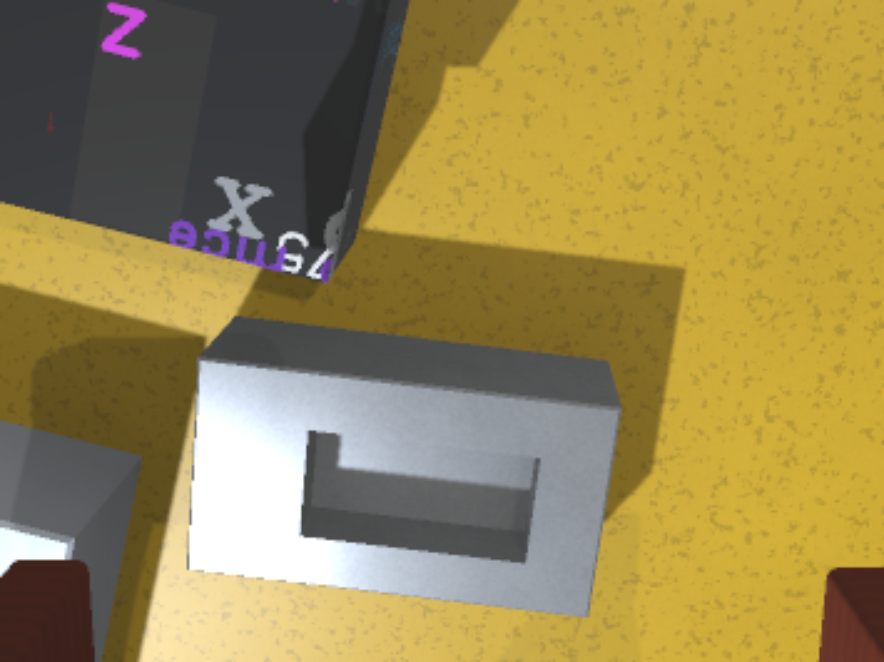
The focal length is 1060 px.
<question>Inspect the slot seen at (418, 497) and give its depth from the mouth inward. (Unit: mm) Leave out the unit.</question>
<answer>11</answer>
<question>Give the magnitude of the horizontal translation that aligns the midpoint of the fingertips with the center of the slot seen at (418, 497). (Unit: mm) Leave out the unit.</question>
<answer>14</answer>
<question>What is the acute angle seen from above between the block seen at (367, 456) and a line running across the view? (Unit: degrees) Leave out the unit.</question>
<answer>6</answer>
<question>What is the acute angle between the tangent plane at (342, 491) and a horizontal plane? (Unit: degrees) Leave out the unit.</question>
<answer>0</answer>
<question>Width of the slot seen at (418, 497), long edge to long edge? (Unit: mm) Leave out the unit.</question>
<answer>19</answer>
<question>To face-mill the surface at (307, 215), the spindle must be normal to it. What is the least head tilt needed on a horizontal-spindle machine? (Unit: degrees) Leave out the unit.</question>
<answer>90</answer>
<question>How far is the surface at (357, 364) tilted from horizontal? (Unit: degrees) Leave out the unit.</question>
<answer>89</answer>
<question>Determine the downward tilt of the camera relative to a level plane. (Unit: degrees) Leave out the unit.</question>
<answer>73</answer>
